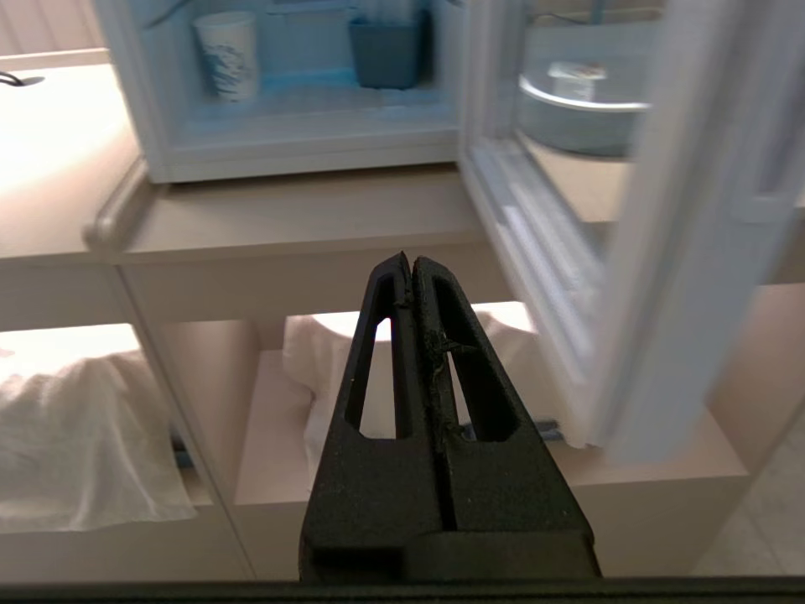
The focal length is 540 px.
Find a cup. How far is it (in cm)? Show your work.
Pixel: (224, 28)
Opposite edges: (204, 58), (256, 54)
Size in pixels = √((256 - 204)² + (58 - 54)²) = 52 px
Physical size ≈ 6.2 cm
Depth = focal length × physical size / size in pixels = 540 × 6.2 / 52 = 64.4 cm
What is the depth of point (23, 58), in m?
1.066
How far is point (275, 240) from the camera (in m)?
0.532
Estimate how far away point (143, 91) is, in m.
0.547
